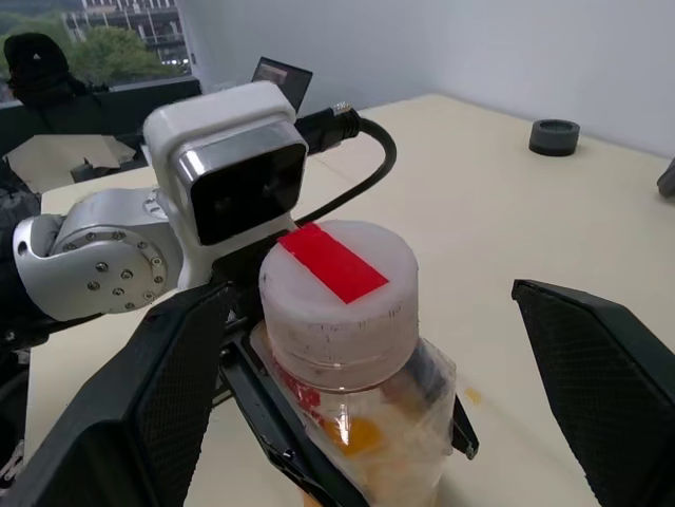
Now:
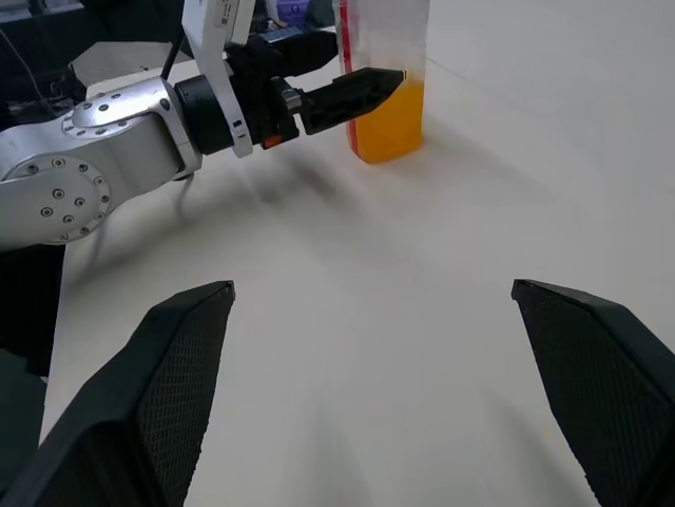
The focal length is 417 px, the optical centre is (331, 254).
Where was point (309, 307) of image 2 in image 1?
hidden
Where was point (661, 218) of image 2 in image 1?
[476, 272]
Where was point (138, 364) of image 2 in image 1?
on the gripper
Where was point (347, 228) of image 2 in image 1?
hidden
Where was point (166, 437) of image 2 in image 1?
on the gripper
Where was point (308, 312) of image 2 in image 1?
hidden
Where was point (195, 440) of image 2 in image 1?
on the gripper
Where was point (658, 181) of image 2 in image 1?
[478, 248]
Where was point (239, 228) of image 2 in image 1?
hidden
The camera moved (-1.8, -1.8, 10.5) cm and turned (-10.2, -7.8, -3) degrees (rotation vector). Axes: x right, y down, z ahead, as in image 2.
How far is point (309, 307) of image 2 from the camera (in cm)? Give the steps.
Same point in image 1: hidden, so can't triangulate
Estimated depth ≈ 23.0 cm
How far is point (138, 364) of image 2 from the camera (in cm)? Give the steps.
Same point in image 1: it moves with the camera, so can't triangulate
Estimated depth ≈ 6.3 cm
